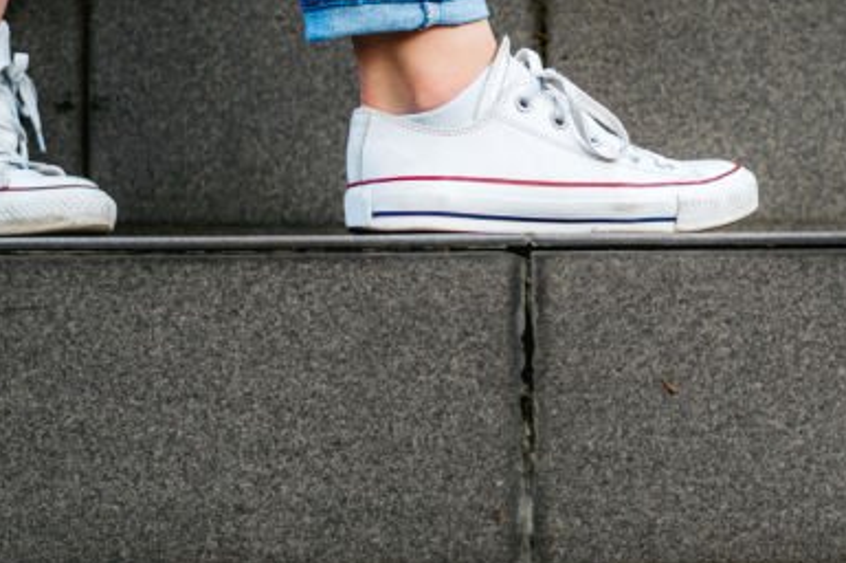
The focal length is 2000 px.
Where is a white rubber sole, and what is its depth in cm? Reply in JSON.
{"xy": [548, 205], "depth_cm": 131.7}
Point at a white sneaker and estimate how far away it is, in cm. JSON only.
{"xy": [526, 168], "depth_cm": 131.5}
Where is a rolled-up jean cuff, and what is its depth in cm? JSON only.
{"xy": [392, 3], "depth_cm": 127.2}
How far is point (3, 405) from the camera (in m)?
1.262
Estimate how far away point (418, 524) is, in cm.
126.3
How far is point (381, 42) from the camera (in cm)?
130.0
